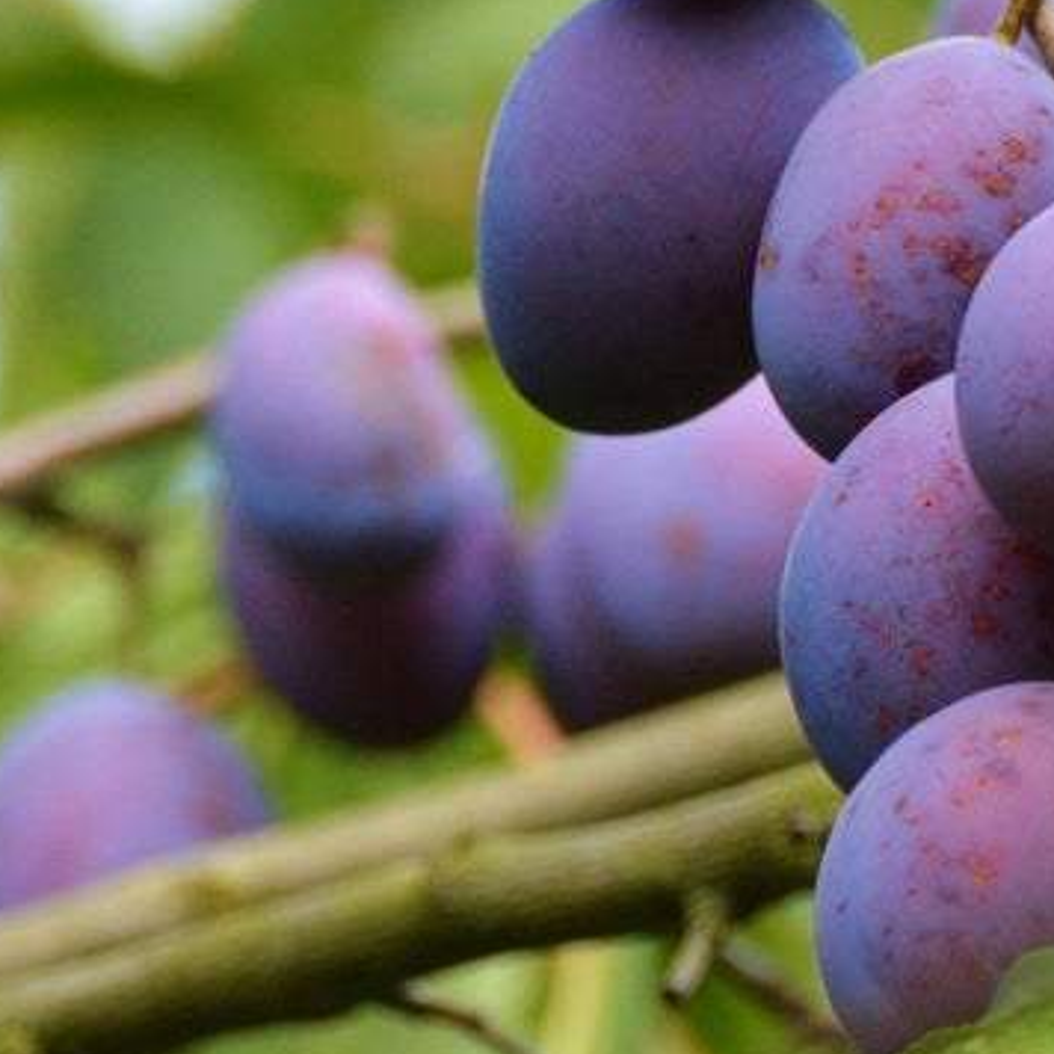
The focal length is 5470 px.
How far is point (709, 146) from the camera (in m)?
0.576
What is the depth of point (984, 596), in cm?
52.8
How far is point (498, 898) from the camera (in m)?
0.636
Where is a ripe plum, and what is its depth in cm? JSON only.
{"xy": [904, 223], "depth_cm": 53.9}
